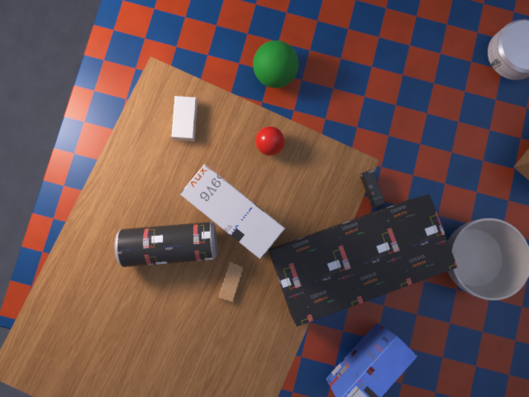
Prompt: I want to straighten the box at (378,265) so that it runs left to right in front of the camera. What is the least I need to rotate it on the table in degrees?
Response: 19

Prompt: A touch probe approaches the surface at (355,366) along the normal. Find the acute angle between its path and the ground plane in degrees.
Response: 0

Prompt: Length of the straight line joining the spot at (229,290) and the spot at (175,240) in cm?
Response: 11.0

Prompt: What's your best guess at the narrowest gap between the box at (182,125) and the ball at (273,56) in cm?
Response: 9.3

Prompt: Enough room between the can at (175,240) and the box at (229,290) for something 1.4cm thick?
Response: Yes.

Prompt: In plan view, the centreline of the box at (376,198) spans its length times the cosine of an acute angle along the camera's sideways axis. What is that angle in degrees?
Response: 71

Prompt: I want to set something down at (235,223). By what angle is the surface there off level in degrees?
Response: 0

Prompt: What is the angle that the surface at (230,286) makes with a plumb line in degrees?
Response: 90

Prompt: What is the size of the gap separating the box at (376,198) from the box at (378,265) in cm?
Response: 0.6

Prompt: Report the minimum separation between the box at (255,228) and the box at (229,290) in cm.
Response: 2.7

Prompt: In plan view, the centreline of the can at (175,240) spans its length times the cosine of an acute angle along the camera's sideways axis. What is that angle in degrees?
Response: 5

